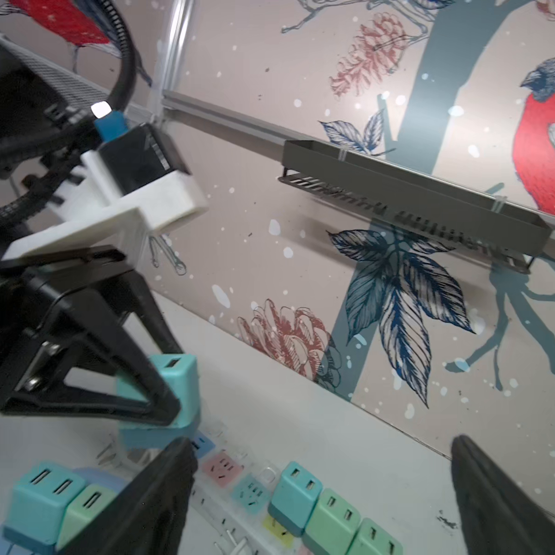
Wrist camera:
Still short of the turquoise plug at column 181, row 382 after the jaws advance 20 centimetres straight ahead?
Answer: no
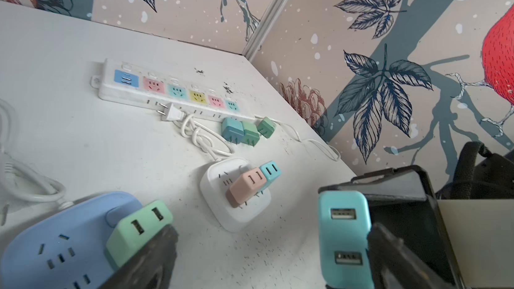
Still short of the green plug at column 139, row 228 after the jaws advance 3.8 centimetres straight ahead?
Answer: yes
